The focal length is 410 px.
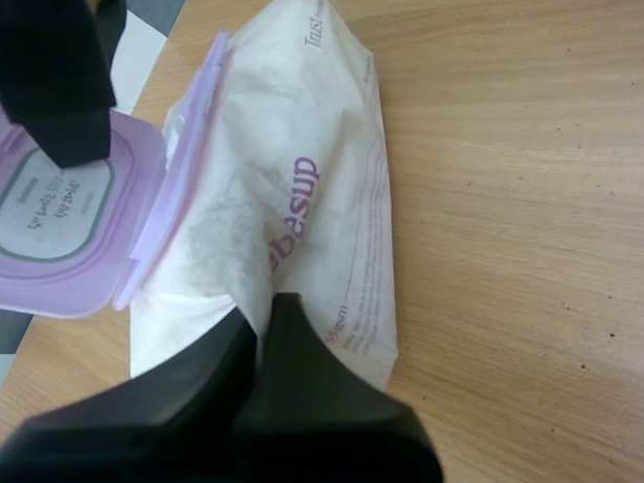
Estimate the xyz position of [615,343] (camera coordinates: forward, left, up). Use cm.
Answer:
(13.5, -9.9, -3.4)

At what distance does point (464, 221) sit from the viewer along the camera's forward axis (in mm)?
176

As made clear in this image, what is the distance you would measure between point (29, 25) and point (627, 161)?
0.619ft

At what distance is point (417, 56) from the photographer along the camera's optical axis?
0.724 ft

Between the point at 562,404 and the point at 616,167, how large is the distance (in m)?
0.09

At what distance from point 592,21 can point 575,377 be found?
152mm

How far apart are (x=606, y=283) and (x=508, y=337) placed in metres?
0.04

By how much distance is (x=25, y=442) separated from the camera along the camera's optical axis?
0.139 feet

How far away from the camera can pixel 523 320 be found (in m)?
0.15

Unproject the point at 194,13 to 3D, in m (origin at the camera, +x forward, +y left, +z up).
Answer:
(0.377, 0.119, 0.212)

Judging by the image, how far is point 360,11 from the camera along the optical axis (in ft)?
0.84

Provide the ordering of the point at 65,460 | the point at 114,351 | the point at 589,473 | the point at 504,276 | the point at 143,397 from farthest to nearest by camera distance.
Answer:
the point at 114,351 → the point at 504,276 → the point at 589,473 → the point at 143,397 → the point at 65,460

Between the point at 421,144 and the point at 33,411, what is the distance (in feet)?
1.05

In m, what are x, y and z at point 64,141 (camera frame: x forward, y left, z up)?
(0.137, 0.086, 0.034)

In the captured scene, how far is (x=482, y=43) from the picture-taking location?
202 mm

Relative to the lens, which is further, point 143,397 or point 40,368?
point 40,368

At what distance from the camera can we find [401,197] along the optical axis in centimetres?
19.6

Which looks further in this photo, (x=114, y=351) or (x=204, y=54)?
(x=204, y=54)

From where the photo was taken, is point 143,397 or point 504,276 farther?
point 504,276

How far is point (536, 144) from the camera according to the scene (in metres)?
0.17

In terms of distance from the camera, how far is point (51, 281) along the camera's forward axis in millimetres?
148

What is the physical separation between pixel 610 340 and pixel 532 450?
0.05 meters

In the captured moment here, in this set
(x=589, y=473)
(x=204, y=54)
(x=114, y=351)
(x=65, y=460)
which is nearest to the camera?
(x=65, y=460)
